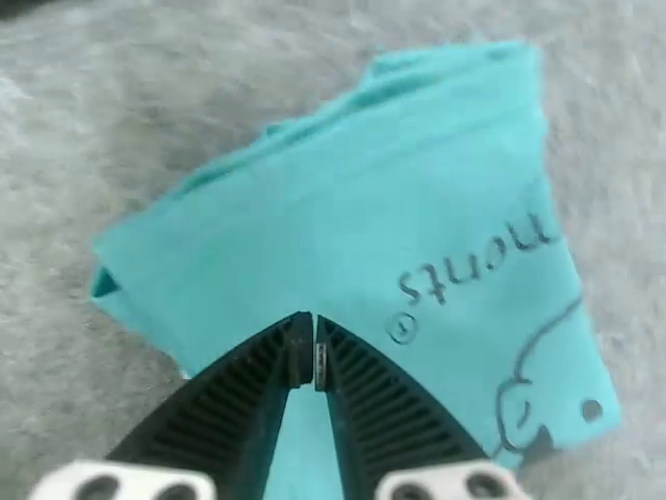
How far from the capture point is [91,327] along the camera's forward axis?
170 mm

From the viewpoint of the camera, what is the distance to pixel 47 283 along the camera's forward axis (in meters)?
0.166

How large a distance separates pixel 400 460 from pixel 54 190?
5.80 inches

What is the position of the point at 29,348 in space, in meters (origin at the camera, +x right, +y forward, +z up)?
(-0.111, 0.167, -0.035)

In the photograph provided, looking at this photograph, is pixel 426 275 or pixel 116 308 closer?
pixel 116 308

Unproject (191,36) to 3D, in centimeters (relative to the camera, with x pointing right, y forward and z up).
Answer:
(-5.2, 16.3, 7.4)

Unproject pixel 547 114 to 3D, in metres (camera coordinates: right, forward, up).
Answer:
(0.082, 0.190, 0.055)

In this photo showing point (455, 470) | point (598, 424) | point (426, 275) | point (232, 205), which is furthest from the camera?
point (598, 424)

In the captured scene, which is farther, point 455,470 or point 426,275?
point 426,275

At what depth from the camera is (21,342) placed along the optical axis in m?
0.166

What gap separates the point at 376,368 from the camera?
10.9 cm

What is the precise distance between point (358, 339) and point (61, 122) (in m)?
0.126

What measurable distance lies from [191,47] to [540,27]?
133 millimetres

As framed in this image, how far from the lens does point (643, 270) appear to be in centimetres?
20.5

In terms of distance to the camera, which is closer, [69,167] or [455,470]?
[455,470]

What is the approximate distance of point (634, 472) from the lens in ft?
0.712

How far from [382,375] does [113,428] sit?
12.3cm

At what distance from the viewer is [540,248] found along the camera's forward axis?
6.91 inches

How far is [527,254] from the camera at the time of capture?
17.5cm

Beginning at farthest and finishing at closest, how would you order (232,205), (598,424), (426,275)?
(598,424), (426,275), (232,205)

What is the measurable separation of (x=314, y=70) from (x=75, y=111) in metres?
0.084

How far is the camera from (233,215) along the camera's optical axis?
133 mm

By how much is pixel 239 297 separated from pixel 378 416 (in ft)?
0.211
